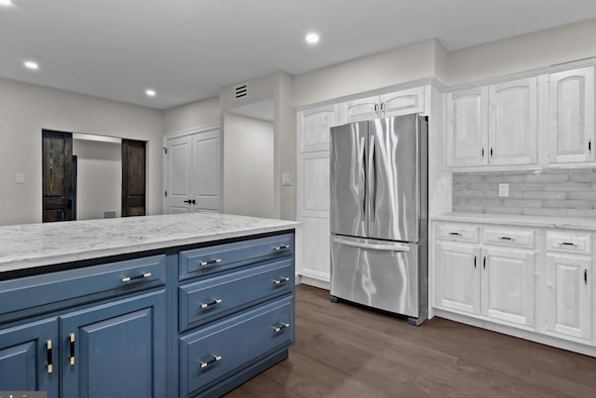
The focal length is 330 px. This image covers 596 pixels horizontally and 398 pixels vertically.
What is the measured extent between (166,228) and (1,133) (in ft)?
14.0

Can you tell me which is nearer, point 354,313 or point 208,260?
point 208,260

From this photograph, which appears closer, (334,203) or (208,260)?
(208,260)

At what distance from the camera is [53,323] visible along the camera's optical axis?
1.25 meters

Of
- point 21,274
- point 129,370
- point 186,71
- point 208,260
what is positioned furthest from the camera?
point 186,71

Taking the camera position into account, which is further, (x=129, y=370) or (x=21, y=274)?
(x=129, y=370)

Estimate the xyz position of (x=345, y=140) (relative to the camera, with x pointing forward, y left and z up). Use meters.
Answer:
(3.38, -0.49, 0.60)

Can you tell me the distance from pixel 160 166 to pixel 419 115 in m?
5.02

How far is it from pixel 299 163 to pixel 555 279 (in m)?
2.73

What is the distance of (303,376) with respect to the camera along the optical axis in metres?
2.13

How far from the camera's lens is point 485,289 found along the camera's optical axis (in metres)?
2.84

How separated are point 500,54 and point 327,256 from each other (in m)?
2.67

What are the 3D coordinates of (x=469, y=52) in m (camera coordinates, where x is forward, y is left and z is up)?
(3.28, -1.71, 1.47)

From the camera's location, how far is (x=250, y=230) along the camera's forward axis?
1951 mm

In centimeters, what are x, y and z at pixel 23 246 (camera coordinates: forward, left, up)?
(136, 112, -20)

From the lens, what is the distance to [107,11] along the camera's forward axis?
2755 mm

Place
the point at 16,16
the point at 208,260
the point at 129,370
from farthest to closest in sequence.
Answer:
the point at 16,16, the point at 208,260, the point at 129,370

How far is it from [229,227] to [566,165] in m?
2.75

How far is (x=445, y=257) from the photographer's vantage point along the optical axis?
3066 mm

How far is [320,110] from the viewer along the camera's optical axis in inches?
154

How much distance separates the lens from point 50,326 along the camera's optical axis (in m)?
1.25

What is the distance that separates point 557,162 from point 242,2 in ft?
9.46

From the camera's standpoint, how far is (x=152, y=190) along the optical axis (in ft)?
20.5
